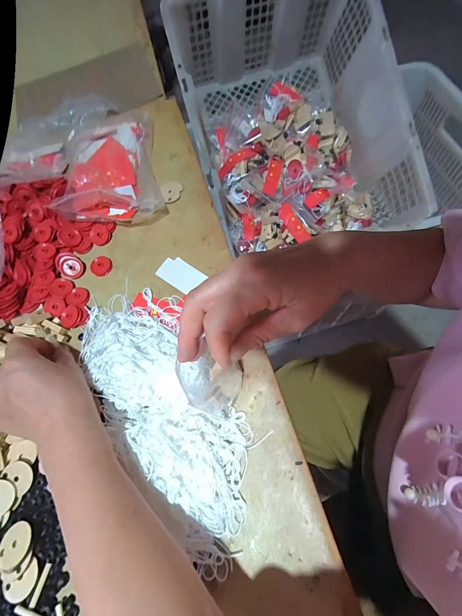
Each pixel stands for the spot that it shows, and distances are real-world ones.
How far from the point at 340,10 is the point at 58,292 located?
60.2 cm

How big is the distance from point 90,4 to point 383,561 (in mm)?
1204

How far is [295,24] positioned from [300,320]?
1.947 feet

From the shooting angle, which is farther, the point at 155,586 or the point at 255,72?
the point at 255,72

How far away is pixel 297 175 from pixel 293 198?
42 mm

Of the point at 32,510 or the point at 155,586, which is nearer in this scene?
the point at 155,586

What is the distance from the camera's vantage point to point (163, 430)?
0.27 metres

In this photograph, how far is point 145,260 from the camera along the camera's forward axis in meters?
0.39

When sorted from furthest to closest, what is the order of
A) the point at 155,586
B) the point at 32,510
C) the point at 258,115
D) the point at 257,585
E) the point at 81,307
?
the point at 258,115, the point at 81,307, the point at 32,510, the point at 257,585, the point at 155,586

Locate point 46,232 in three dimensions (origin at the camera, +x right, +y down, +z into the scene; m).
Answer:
(-0.262, -0.107, 0.391)

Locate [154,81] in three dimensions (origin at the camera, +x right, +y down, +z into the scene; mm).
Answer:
(-161, -475, 576)

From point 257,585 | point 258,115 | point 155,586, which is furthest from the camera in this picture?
point 258,115

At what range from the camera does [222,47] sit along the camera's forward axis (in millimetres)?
515

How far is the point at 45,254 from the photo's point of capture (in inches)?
15.04

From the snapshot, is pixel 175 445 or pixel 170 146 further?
pixel 170 146

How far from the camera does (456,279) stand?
0.892 feet

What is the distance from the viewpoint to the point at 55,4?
2.257 ft

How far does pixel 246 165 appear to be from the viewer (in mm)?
538

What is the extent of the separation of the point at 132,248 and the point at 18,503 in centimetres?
32.1

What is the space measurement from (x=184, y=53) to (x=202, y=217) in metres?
0.36

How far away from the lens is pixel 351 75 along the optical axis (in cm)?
48.5

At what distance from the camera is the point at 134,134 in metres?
0.44

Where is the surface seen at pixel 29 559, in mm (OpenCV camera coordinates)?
(-192, 239, 262)
